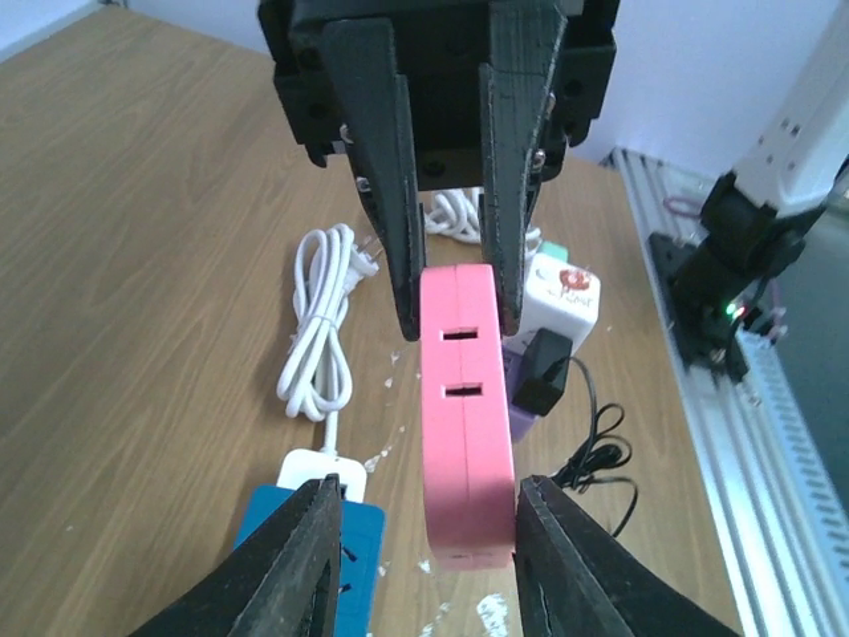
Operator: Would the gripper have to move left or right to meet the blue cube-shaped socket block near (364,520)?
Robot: Left
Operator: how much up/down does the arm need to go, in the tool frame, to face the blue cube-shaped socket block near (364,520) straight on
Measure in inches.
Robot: Down by 3.9 inches
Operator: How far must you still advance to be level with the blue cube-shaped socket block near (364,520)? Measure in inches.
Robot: 3.7 inches
